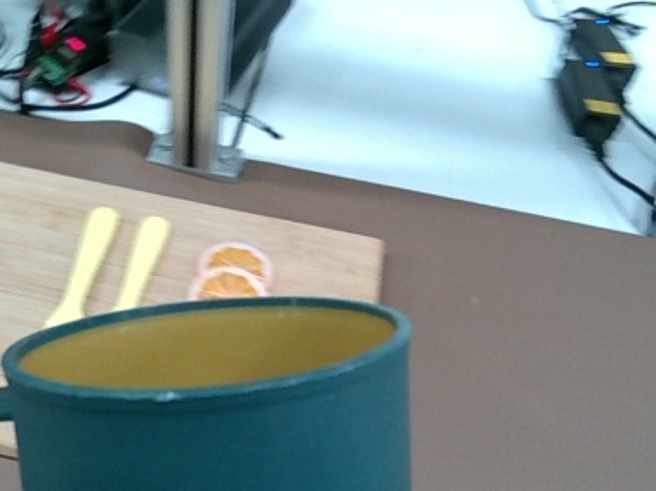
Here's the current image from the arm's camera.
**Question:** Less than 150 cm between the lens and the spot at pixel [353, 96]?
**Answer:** yes

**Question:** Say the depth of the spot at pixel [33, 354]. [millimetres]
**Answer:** 132 mm

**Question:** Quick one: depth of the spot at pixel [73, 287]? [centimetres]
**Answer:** 45.7 cm

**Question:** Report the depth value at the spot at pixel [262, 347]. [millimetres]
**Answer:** 164 mm

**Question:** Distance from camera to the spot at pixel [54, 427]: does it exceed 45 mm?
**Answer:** yes

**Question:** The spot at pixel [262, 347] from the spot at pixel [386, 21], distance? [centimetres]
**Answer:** 75.6 cm

